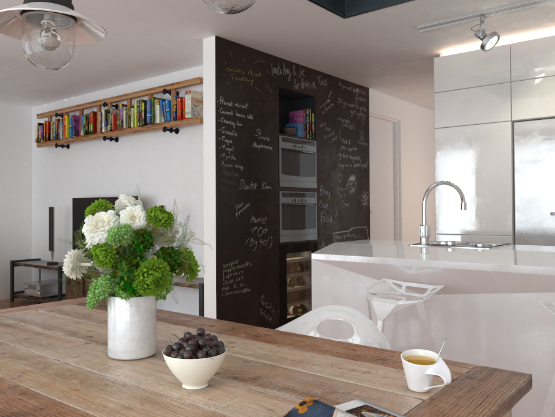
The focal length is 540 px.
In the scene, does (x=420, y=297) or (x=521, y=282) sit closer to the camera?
(x=521, y=282)

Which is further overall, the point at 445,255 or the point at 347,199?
the point at 347,199

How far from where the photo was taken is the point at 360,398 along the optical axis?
114 centimetres

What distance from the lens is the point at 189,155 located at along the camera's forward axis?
525cm

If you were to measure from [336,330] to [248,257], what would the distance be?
1.57 metres

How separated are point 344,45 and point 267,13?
1.00 meters

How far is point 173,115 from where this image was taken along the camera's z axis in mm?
5143

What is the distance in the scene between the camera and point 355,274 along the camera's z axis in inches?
121

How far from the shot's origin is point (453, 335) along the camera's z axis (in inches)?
109

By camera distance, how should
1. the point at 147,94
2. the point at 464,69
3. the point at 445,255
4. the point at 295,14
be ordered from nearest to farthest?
the point at 445,255 → the point at 295,14 → the point at 464,69 → the point at 147,94

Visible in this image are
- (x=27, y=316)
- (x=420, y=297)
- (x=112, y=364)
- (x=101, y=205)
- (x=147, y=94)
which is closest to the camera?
(x=112, y=364)

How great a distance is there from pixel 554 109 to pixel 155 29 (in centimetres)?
310

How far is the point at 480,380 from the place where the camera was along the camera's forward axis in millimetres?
1274

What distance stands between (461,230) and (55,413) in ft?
13.2

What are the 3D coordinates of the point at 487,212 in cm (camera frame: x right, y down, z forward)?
(172, 3, 444)

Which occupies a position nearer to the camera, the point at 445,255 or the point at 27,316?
the point at 27,316

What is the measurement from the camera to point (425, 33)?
4252mm

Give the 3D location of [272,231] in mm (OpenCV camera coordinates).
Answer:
(-49, 202, 4796)

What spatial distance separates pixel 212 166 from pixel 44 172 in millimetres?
3665

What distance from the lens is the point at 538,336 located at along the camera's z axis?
8.18 feet

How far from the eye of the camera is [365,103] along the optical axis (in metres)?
6.12

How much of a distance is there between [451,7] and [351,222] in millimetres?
2664

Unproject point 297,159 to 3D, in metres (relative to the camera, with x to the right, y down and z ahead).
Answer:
(0.19, -0.46, 5.09)
